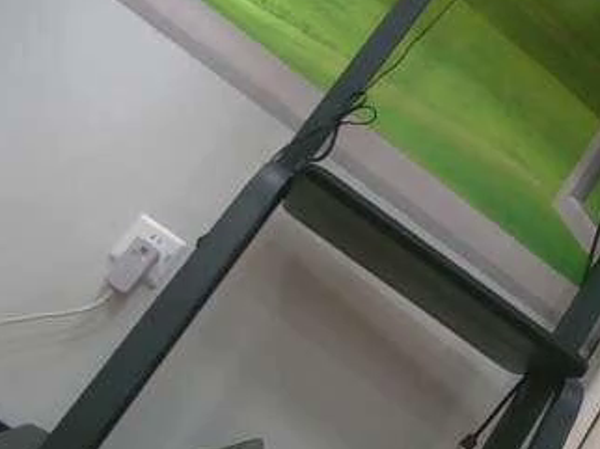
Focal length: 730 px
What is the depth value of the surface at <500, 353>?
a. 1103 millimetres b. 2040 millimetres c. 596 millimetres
a.
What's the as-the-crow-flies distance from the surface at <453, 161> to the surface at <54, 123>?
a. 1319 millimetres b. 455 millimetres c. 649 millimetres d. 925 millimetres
c.
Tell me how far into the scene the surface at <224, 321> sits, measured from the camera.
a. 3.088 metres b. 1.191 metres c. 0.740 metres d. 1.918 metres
b.
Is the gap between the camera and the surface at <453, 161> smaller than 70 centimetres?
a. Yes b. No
b.
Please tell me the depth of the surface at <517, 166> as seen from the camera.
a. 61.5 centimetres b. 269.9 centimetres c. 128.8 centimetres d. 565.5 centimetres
c.
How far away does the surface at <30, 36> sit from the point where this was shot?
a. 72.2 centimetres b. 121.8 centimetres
b.
